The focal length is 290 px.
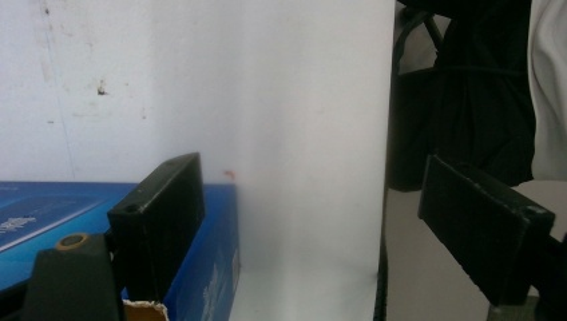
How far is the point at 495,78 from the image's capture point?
0.341m

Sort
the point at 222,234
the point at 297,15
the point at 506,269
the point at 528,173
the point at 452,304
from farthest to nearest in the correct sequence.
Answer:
the point at 452,304 > the point at 528,173 > the point at 297,15 > the point at 222,234 > the point at 506,269

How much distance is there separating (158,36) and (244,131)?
0.108 m

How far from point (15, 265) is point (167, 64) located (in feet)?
0.598

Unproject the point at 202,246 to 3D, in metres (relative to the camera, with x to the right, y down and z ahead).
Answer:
(-0.047, 0.050, 0.167)

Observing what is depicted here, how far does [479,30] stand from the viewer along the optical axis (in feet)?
1.150

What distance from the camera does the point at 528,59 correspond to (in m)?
0.324

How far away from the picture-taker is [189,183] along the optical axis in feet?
0.323

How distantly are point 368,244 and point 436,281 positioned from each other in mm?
1002

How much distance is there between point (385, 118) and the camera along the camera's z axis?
26.1 centimetres

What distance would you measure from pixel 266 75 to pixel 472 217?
20.6 centimetres

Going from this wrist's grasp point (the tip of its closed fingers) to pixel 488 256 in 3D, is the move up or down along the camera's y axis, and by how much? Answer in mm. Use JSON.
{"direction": "down", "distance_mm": 18}

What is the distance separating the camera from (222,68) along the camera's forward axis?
0.252m

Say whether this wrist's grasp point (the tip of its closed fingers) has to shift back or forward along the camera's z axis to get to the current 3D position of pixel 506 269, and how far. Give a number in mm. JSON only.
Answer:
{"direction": "back", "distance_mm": 42}

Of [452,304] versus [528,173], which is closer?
[528,173]

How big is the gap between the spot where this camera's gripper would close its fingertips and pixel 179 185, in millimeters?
48

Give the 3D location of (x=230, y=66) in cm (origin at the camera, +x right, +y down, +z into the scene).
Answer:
(-4.6, -8.2, 25.1)

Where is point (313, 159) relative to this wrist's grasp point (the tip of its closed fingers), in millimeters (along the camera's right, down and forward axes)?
(18, -8, 156)

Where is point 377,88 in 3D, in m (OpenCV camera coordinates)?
(0.083, -0.063, 0.255)

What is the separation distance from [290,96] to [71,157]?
8.44 inches

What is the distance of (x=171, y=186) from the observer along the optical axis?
85 mm

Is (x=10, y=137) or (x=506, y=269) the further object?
(x=10, y=137)

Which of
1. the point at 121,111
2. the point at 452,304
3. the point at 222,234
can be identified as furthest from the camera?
the point at 452,304

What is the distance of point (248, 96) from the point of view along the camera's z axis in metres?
0.257

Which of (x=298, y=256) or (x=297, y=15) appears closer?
(x=297, y=15)

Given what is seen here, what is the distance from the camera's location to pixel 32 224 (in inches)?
7.19

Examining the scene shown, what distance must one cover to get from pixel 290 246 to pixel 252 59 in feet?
0.593
